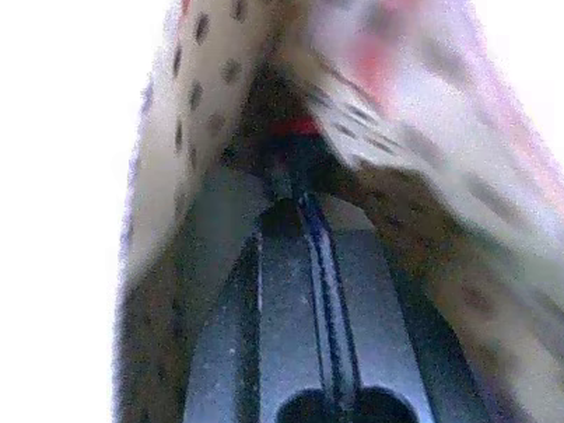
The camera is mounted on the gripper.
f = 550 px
**Give me the range from the camera to the surface at (258,322). [centimetres] Tell me briefly.**
It's 6.6 centimeters away.

**Judging from the image, how far is the surface at (269,245) from the surface at (282,362) in centimetres? Tell me briefly.**
approx 1.7 centimeters

**Measure the straight-line distance from the surface at (212,329) to the surface at (498,378). [centimetres] Tell me briefly.**
~4.1 centimeters

**Give me the depth of the surface at (385,364). [centimetres] Tell me briefly.**
Roughly 6.2 centimeters.

**If you stretched a string from the surface at (367,157) straight to the surface at (385,364), how long would it be in centimetres? Tell me briefly.**
Around 3.2 centimeters, point to point.

**camera to the surface at (367,157) distance pls
[centimetres] Tell me briefly.**
8.2 centimeters, roughly.

